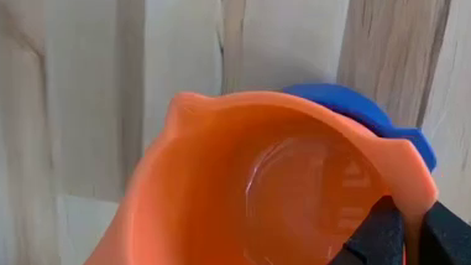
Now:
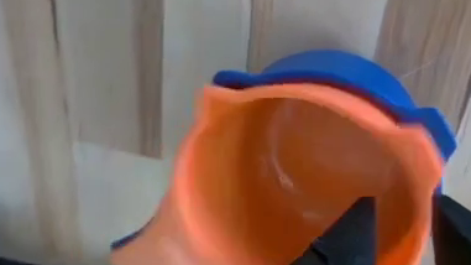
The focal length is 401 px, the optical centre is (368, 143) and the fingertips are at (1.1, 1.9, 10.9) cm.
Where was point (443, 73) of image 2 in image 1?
[395, 110]
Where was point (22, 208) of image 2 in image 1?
out of view
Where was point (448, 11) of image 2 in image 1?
[393, 56]
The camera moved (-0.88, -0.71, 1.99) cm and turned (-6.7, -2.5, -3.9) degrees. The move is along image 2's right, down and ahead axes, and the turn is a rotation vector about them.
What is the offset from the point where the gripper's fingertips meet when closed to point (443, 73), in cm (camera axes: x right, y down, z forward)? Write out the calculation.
Match in image 1: (395, 110)
Lens distortion: small
With the camera's turn undone = (395, 110) rotated by (6.7, 2.5, 3.9) degrees = (417, 64)
Disparity in x = 417 − 443 = -26 px
Pixels from centre = 417 − 368 = 49 px
Depth = (focal length × move right − pixels from centre × move ahead) / disparity = (401 × (-0.88) − 49 × 1.99) / (-26) = (-352.88 − 97.51) / (-26) = -450.39 / (-26) = 17.3 cm
Right of the camera = (x − centre x) × depth / focal length = (443 − 368) × 17.3 / 401 = 3.2 cm
Down from the camera = (y − centre y) × depth / focal length = (73 − 143) × 17.3 / 401 = -3.0 cm
Offset = (right, down, depth) − fingertips = (3.2, -3.0, 17.3) − (1.1, 1.9, 10.9) = (2.1, -4.9, 6.4) cm
Would closing now pinch that exact spot? no
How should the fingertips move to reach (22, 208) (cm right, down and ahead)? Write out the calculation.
Match in image 1: out of view, so can't triangulate
Depth by eye ≈ 21.6 cm
Right of the camera ≈ -18.9 cm
Down from the camera ≈ 3.6 cm
Offset = (right, down, depth) − fingertips = (-18.9, 3.6, 21.6) − (1.1, 1.9, 10.9) = (-20.0, 1.7, 10.7) cm
Would closing now pinch that exact spot? no
